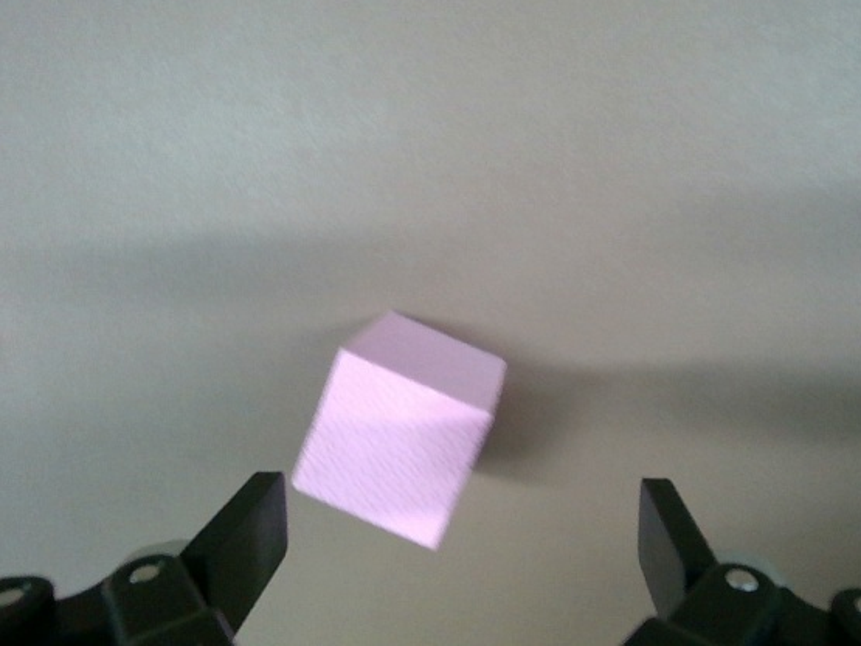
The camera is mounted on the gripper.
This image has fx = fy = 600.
* **the lilac block distance from fingertips (centimeters):** 6
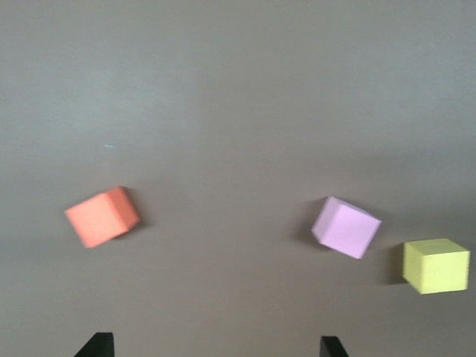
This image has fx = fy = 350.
* **the cube near (343,228) distance from fingertips (centimeters):** 35
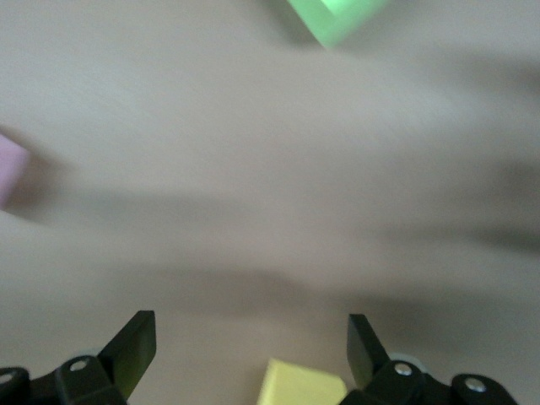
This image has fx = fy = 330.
* **the yellow block near (325,388) distance from fingertips (centimeters):** 15
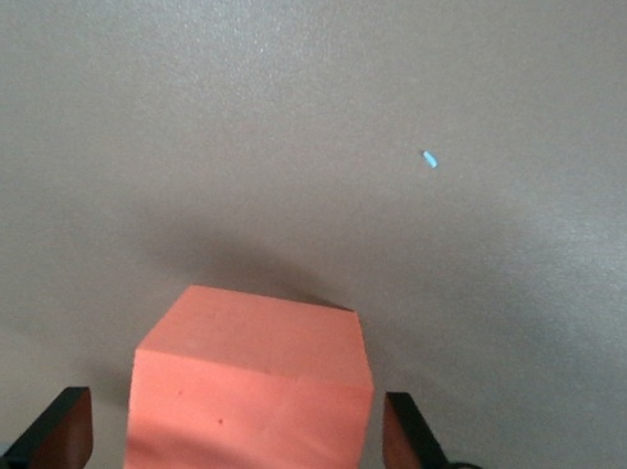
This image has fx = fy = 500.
* **the orange block distance from fingertips (centimeters):** 4
